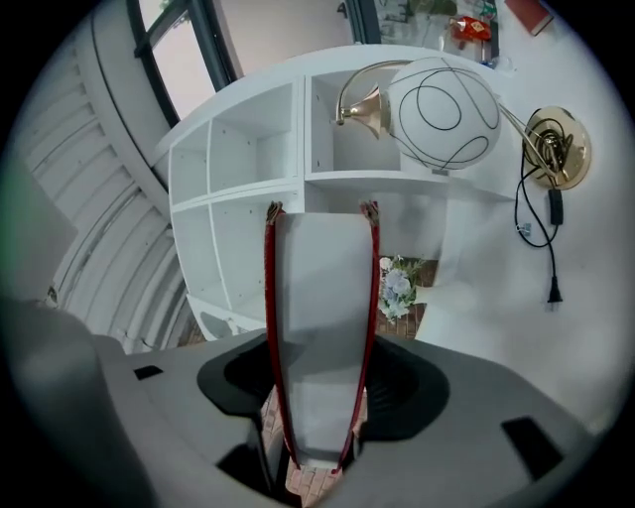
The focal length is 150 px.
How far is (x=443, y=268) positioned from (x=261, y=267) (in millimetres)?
817

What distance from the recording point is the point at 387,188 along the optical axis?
1.254ft

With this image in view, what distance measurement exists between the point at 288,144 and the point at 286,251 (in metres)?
0.673

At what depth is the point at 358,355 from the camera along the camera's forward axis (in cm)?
7.0

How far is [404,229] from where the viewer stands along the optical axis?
2.974ft

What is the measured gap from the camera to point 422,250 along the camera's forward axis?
3.144 ft

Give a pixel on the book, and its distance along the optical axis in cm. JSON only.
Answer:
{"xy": [319, 318], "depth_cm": 7.0}

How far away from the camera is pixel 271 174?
0.602m

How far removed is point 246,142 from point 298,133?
1.292 ft

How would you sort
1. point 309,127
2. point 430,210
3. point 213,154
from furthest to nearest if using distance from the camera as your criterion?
point 430,210
point 213,154
point 309,127

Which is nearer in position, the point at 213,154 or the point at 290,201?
the point at 213,154

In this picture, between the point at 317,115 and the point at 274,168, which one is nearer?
the point at 317,115

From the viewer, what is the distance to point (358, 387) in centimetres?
7.0

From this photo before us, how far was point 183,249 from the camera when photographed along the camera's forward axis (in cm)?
58.3

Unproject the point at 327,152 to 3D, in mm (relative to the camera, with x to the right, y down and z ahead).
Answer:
(24, -311, 406)

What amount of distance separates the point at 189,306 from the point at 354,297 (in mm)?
1730

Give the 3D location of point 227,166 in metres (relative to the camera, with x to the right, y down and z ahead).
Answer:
(-0.339, -0.324, 0.454)

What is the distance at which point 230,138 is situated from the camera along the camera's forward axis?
43.3 centimetres
